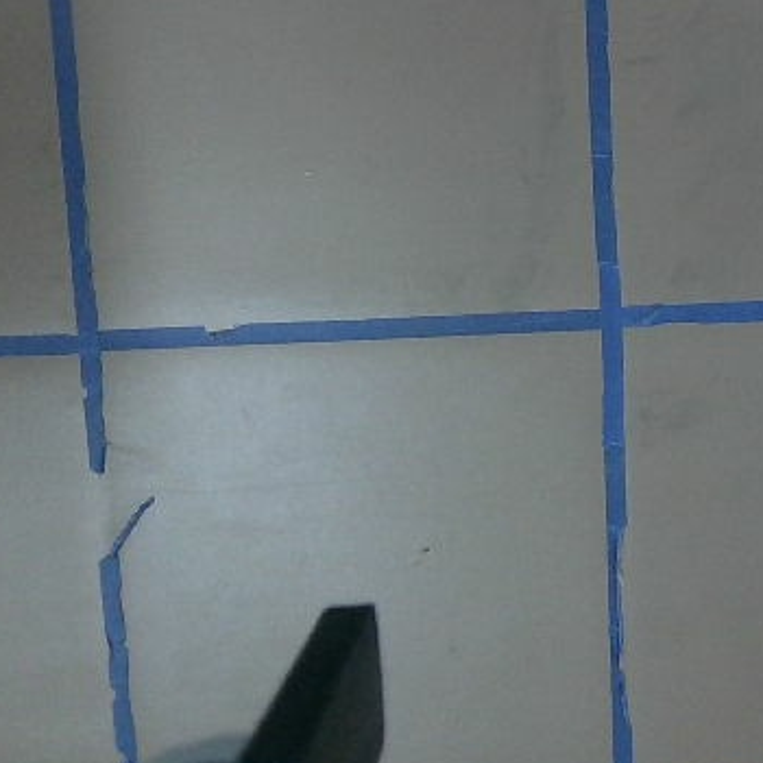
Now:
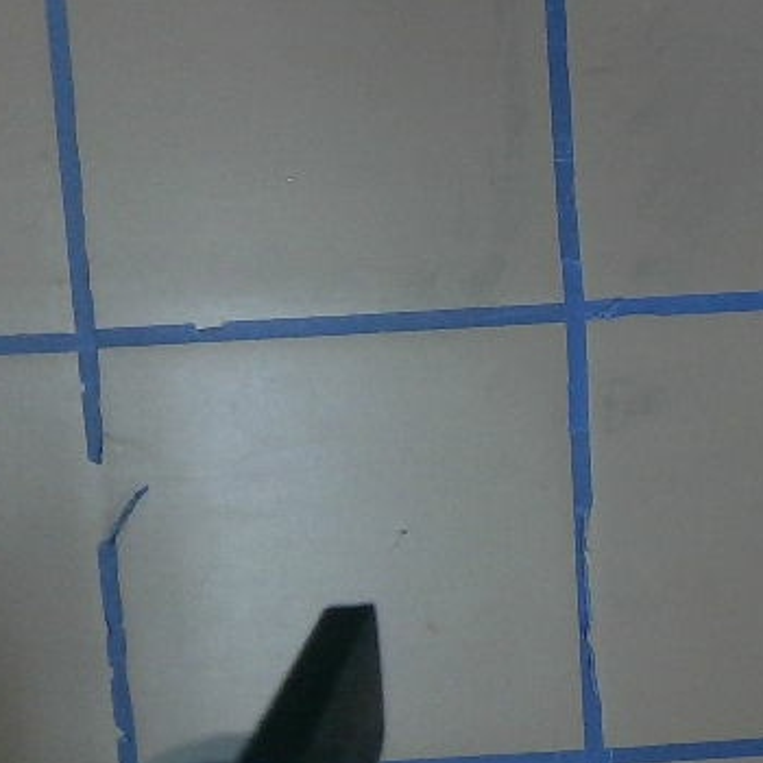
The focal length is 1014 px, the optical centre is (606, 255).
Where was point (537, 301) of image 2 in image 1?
[571, 307]
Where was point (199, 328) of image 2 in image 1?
[210, 330]
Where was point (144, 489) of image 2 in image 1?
[150, 501]
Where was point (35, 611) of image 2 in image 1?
[33, 629]
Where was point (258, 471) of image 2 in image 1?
[271, 484]
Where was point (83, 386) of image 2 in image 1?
[86, 392]
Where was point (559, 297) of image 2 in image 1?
[594, 303]
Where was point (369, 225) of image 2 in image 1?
[393, 223]
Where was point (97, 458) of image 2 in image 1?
[99, 468]
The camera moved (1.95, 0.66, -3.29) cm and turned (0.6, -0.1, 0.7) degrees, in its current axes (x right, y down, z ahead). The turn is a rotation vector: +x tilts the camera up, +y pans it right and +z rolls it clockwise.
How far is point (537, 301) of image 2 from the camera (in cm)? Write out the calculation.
In image 1: (571, 307)
Lens distortion: small
Corrected for the turn = (571, 307) rotated by (-0.6, 0.1, -0.7) degrees = (573, 318)
Parallax in x = 573 - 537 = 36 px
Pixels from centre = 573 - 606 = -33 px
Depth = (focal length * move right - pixels from centre * move ahead) / parallax = (1014 * 1.95 - (-33) * (-3.29)) / 36 = (1977.3 - 108.57) / 36 = 1868.73 / 36 = 51.9 cm
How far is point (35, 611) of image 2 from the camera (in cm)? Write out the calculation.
In image 1: (33, 629)
Lens distortion: small
Corrected for the turn = (33, 629) rotated by (-0.6, 0.1, -0.7) degrees = (38, 648)
Parallax in y = 648 - 611 = 37 px
Pixels from centre = 648 - 255 = 393 px
Depth = (focal length * move down - pixels from centre * move ahead) / parallax = (1014 * 0.66 - 393 * (-3.29)) / 37 = (669.24 - (-1292.97)) / 37 = 1962.21 / 37 = 53.0 cm
